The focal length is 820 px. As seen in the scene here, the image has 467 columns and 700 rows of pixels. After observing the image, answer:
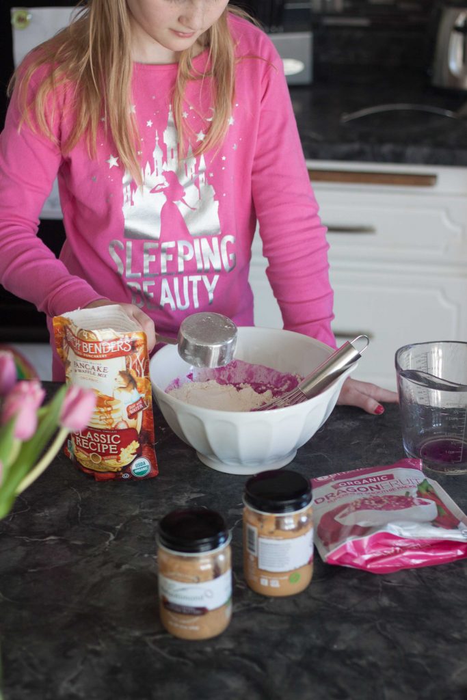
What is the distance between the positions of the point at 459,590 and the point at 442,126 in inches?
58.4

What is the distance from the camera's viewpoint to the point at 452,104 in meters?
2.16

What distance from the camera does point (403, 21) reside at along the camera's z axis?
248 cm

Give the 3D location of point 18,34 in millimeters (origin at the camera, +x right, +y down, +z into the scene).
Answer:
(-512, -752, 1964)

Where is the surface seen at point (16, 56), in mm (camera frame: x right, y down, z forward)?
(-525, -709, 1989)

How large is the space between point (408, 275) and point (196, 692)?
1.51 metres

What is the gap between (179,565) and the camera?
679mm

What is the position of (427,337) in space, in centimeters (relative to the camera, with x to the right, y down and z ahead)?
(49, -3, 207)

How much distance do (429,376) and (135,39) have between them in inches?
25.3

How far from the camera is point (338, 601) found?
748 mm

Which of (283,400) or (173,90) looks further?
(173,90)

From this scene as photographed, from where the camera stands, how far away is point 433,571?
2.58 ft

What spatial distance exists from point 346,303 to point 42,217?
789 mm

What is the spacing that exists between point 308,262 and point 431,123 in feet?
2.98

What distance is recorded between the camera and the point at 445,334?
206 cm

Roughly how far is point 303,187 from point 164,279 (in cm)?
26

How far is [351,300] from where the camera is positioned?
206 centimetres

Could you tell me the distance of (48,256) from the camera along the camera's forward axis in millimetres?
1203

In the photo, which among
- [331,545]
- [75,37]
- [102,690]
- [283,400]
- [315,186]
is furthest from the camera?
[315,186]

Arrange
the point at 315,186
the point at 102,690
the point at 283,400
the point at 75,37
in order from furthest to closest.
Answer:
the point at 315,186, the point at 75,37, the point at 283,400, the point at 102,690

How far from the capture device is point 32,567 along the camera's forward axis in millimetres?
798

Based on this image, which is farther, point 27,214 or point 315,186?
point 315,186

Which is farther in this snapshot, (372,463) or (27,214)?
(27,214)
